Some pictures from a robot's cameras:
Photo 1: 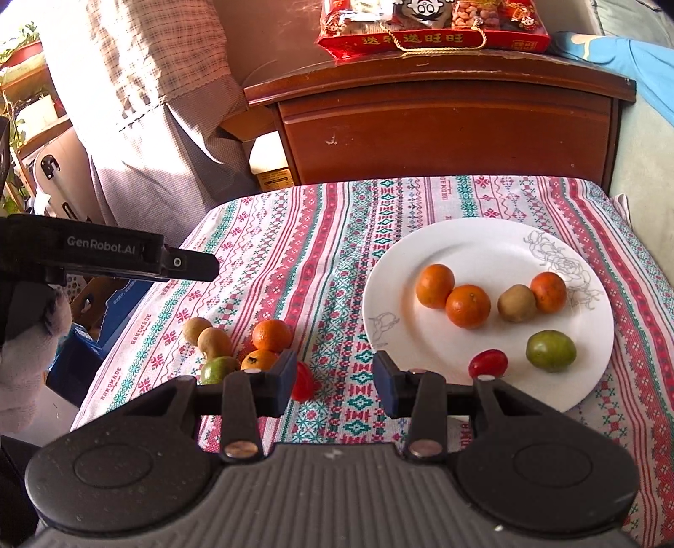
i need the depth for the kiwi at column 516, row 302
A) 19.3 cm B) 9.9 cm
A)
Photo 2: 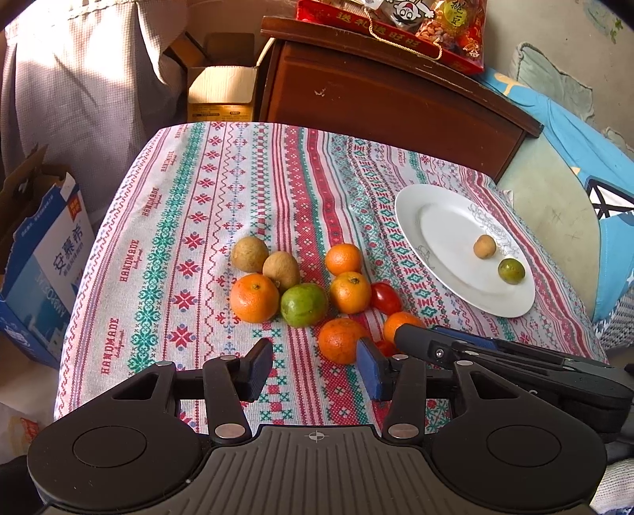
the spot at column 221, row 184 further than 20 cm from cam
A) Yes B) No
A)
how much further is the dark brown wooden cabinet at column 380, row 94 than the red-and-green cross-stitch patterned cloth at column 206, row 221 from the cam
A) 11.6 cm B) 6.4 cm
A)
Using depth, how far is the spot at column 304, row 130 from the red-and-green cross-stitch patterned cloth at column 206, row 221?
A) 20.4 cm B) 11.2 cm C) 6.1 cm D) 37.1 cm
A)
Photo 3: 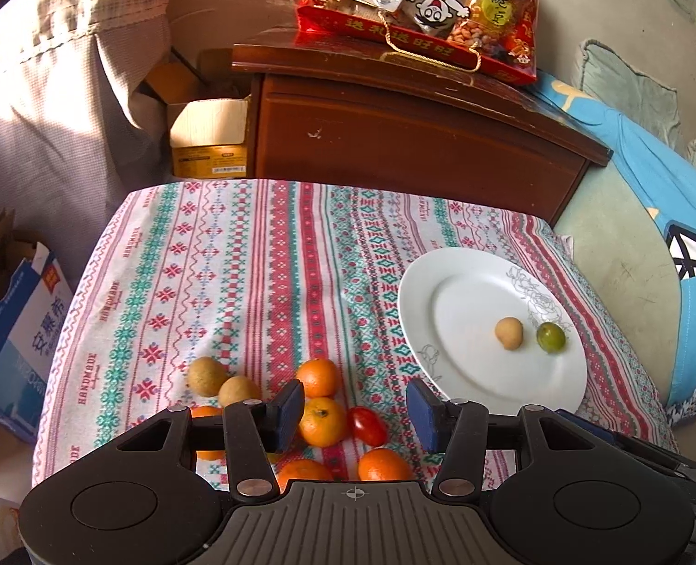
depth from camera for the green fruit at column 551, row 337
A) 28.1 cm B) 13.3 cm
A)
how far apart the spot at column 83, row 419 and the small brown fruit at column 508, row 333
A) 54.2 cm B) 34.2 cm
B)
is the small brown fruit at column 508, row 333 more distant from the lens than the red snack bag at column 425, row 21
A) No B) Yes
A)
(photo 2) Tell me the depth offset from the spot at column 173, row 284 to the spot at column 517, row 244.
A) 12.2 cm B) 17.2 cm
B)
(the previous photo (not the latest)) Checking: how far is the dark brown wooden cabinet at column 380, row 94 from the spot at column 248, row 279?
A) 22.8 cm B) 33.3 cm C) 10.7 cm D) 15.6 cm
B)
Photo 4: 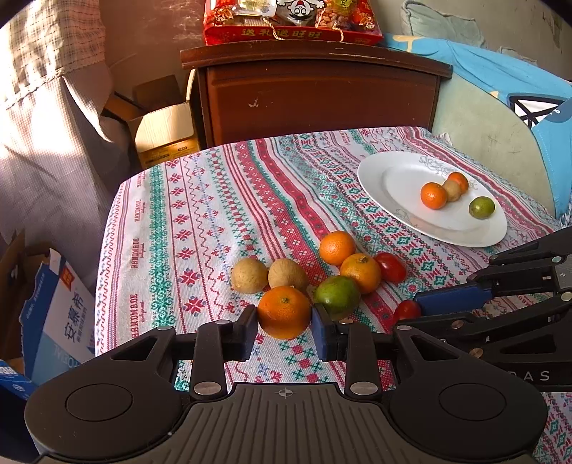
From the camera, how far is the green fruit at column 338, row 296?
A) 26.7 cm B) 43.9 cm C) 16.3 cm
C)
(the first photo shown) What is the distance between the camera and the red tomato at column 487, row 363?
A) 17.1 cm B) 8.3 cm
A)
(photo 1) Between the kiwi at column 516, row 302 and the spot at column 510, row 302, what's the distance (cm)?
0.5 cm
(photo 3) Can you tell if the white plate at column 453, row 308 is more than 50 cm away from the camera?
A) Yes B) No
B)
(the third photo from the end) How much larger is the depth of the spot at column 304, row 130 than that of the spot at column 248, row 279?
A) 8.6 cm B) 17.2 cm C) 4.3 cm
B)
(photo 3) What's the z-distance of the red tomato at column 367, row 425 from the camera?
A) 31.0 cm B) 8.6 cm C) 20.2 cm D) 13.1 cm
C)
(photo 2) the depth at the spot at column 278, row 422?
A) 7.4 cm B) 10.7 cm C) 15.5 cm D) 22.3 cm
C)
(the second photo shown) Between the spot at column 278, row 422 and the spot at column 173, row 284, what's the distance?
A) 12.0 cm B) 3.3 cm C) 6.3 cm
A)
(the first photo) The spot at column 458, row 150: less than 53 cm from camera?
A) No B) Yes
B)
